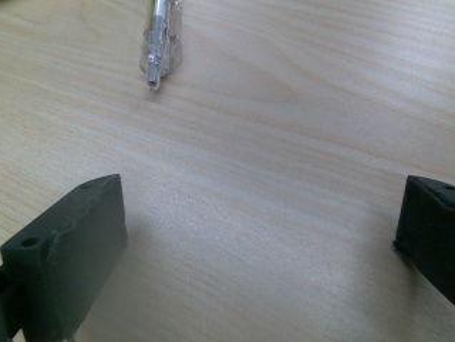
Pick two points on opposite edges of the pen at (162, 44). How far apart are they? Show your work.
Physical size: about 1.7 cm
Opposite edges: (142, 44), (179, 44)
Size in the image = 179 - 142 = 37 px
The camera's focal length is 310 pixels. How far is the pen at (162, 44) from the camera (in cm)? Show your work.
Distance = focal length * physical size / size in the image = 310 * 1.7 / 37 = 14.2 cm
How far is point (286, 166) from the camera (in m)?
0.114
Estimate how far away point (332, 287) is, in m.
0.095
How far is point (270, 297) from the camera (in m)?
0.094
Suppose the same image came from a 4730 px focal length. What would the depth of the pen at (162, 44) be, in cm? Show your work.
Distance = focal length * physical size / size in the image = 4730 * 1.7 / 37 = 217.3 cm
